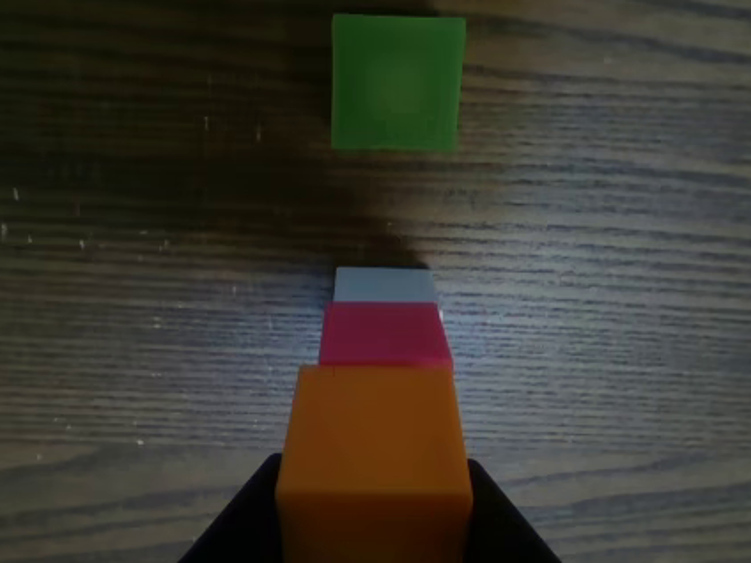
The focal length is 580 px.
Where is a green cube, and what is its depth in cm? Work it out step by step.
Location: (397, 82)
Endpoints: (396, 148), (398, 16)
Apparent size = √((398 - 396)² + (148 - 16)²) = 132 px
Physical size ≈ 2.6 cm
Distance = focal length · physical size / apparent size = 580 · 2.6 / 132 = 11.4 cm
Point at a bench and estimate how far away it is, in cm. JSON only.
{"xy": [732, 227], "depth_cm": 15.7}
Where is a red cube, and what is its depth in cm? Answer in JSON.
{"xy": [387, 335], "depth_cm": 11.7}
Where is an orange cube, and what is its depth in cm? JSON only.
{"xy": [372, 447], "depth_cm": 8.0}
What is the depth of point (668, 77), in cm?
14.2
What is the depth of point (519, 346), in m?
0.17
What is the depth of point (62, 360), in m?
0.17
